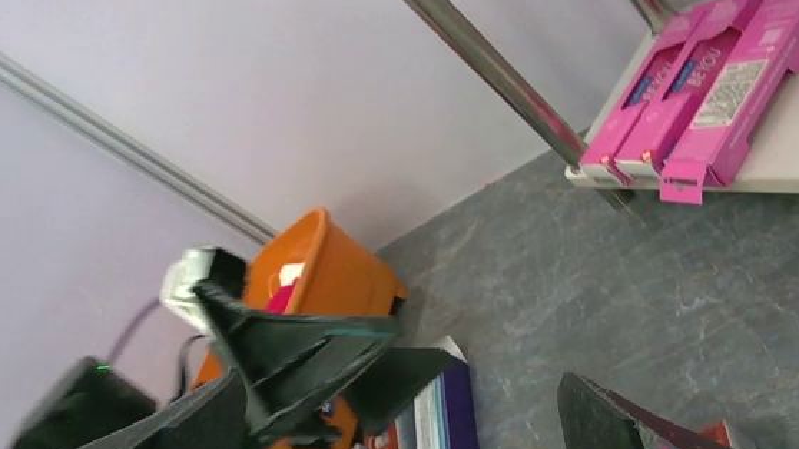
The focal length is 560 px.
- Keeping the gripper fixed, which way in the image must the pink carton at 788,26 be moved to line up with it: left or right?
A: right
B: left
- B: left
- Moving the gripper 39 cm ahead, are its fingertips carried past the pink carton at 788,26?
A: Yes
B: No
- A: Yes
